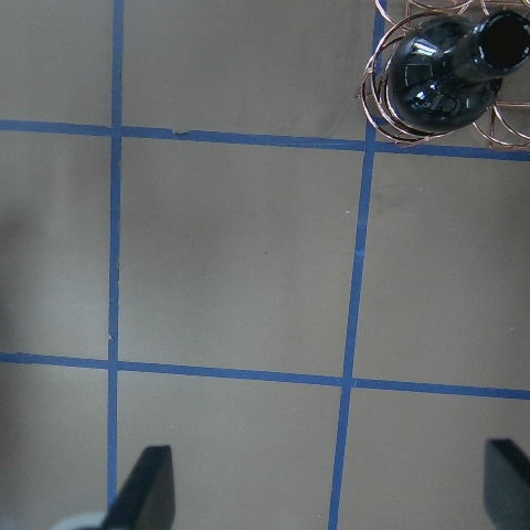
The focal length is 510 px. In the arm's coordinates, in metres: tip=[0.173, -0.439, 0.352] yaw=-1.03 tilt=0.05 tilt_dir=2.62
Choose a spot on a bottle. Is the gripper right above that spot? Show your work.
Bottle: at (447, 69)
Spot straight below the gripper: (315, 281)
Gap right in the image ≈ 0.073 m
Gap up in the image ≈ 0.150 m
Image right, in the arm's axes = (cos(yaw), sin(yaw)) = (cos(-1.03), sin(-1.03)) = (0.515, -0.857)
Image up, in the arm's axes = (-sin(yaw), cos(yaw)) = (0.857, 0.515)
Move = gap right × image right + gap up × image up = 0.073 × (0.515, -0.857) + 0.150 × (0.857, 0.515) = (0.166, 0.015) m
Target = tip + move = (0.173, -0.439) + (0.166, 0.015) = (0.339, -0.424) m
Length of the move = √(0.166² + 0.015²) = 0.167 m
Lined up (within 0.02 m)? 0.167 ≥ 0.02, so no
